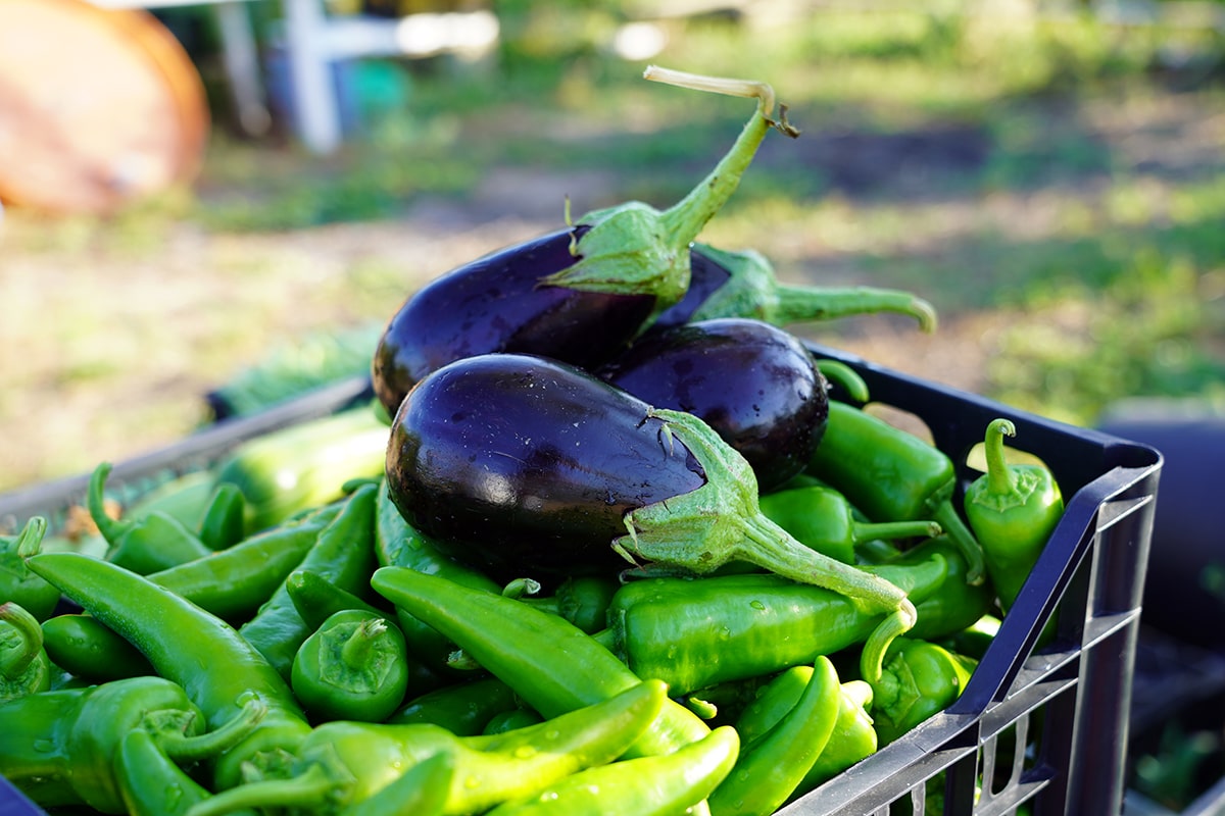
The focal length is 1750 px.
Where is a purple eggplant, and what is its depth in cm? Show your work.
Location: (588, 482)
Endpoints: (393, 423), (912, 603)
Size in pixels = sqrt((912 - 393)**2 + (603 - 423)**2) = 549 px
Real size ~ 20.8 cm
Distance from the camera = focal length * real size / size in pixels = 1750 * 20.8 / 549 = 66.3 cm
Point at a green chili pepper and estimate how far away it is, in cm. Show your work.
Location: (532, 652)
Endpoints: (375, 571), (698, 737)
Size in pixels = sqrt((698 - 375)**2 + (737 - 571)**2) = 363 px
Real size ~ 13.2 cm
Distance from the camera = focal length * real size / size in pixels = 1750 * 13.2 / 363 = 63.6 cm
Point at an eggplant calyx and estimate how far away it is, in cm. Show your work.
Location: (734, 526)
Endpoints: (648, 416), (900, 607)
Size in pixels = sqrt((900 - 648)**2 + (607 - 416)**2) = 316 px
Real size ~ 12.1 cm
Distance from the camera = focal length * real size / size in pixels = 1750 * 12.1 / 316 = 67.0 cm
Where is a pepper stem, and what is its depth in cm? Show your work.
Location: (213, 736)
Endpoints: (166, 755), (267, 712)
Size in pixels = sqrt((267 - 166)**2 + (755 - 712)**2) = 110 px
Real size ~ 3.6 cm
Distance from the camera = focal length * real size / size in pixels = 1750 * 3.6 / 110 = 57.3 cm
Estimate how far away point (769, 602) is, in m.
0.670
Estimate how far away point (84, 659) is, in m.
0.672
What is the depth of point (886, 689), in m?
0.687
